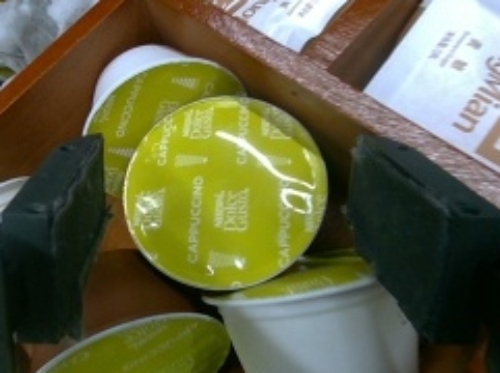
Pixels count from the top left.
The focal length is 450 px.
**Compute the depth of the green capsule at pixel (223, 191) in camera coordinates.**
I'd estimate 4.3 in.

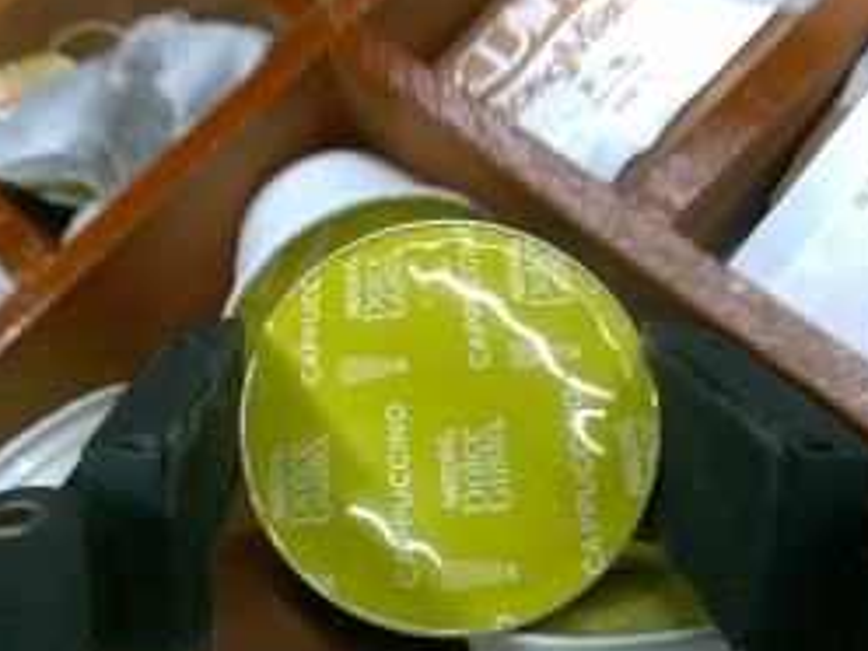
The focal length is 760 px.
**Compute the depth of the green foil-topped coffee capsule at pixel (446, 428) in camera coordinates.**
I'd estimate 3.2 in.

